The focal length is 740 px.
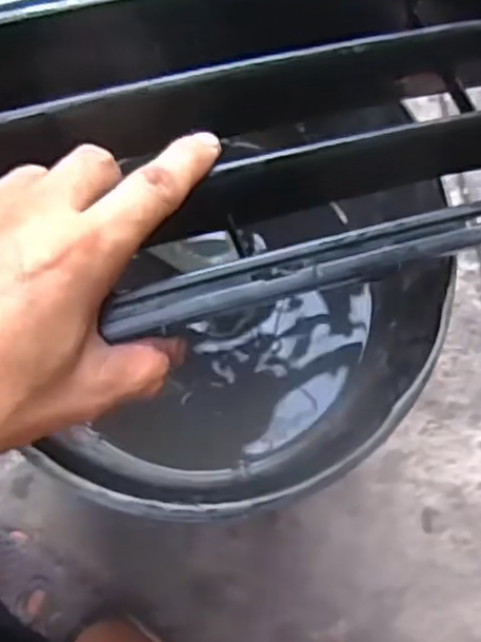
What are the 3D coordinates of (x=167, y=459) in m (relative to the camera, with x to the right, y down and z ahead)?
(-0.062, 0.119, 0.627)

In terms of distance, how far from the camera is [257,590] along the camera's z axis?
0.73 metres

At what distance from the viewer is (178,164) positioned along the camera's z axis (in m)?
0.29

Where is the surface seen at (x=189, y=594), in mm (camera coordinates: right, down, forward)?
(-50, 272, 719)

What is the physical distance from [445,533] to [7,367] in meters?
0.63

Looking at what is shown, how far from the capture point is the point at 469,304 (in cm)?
81.9

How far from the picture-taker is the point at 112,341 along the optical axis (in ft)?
0.96

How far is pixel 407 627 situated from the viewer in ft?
2.44

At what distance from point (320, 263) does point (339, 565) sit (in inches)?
19.81

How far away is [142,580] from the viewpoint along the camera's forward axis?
0.73 m

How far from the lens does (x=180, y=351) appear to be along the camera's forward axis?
31.8cm

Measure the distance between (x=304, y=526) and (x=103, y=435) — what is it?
0.820 feet

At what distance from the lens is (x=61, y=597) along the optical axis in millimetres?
676

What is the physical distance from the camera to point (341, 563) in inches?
28.85

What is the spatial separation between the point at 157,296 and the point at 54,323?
6.0cm

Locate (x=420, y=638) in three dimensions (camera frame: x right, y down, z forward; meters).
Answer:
(0.188, 0.332, 0.746)

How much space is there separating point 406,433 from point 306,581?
186 mm
